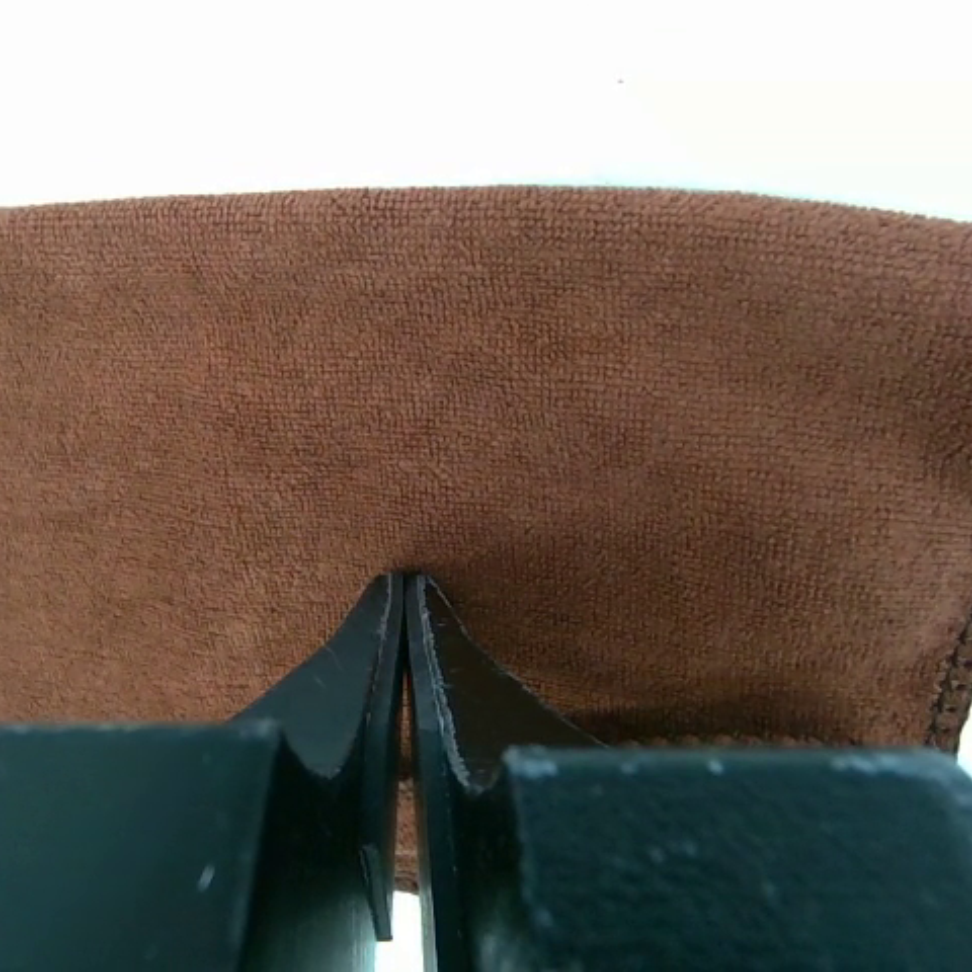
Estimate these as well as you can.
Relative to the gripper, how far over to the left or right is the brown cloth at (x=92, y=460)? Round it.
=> Left: 6 cm
